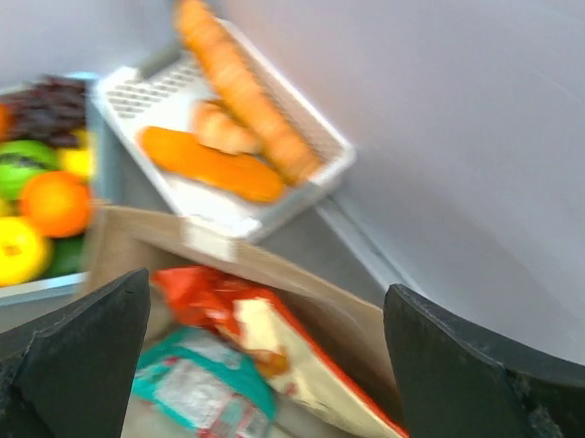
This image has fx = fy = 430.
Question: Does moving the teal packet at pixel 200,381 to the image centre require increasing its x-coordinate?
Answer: yes

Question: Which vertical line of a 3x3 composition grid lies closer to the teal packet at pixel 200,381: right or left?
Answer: left

